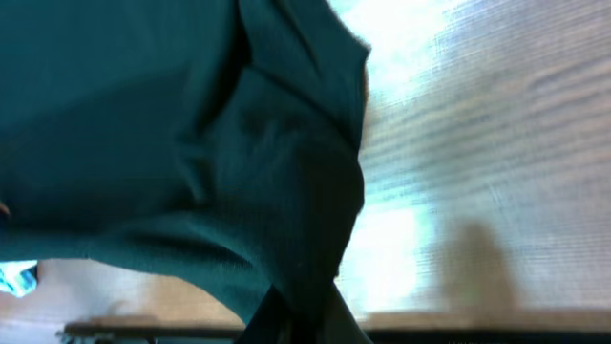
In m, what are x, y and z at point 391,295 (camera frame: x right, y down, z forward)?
(0.083, 0.117, 0.288)

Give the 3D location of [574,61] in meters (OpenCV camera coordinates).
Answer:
(0.161, -0.065, 0.182)

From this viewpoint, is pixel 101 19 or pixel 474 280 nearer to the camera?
pixel 474 280

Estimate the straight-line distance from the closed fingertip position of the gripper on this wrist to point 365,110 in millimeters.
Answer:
167

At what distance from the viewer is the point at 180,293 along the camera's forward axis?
1.304 feet

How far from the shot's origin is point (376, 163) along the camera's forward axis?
0.246 m

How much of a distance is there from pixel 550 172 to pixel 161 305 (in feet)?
1.507

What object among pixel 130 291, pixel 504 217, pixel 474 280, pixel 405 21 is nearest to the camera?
pixel 405 21

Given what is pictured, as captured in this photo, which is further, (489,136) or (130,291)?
(130,291)

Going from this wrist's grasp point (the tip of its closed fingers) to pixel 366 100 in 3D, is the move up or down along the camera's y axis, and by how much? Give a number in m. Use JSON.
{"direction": "up", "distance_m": 0.087}

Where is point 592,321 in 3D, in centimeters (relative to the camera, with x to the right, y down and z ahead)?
(21.9, 11.4, 23.3)

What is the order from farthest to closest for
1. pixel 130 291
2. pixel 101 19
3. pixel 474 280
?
pixel 130 291 > pixel 101 19 > pixel 474 280

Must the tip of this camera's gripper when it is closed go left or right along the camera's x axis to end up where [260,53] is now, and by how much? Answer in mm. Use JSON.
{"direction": "left", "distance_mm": 33}

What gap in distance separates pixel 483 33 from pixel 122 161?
1.113ft

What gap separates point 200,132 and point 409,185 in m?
0.187

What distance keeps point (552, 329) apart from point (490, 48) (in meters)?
0.216

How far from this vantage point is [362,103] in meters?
0.231

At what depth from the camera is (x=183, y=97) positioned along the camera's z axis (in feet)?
0.913

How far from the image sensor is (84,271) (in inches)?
18.13

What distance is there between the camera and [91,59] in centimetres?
29.5

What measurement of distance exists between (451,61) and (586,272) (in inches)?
7.19

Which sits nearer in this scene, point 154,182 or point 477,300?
point 477,300

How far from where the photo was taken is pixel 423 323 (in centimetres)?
26.9

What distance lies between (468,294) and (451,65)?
7.44 inches

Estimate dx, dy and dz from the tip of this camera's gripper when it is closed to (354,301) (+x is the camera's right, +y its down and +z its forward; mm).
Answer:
(52, 95, 211)

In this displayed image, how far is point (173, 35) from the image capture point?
261 millimetres

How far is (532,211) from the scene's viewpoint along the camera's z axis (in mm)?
220
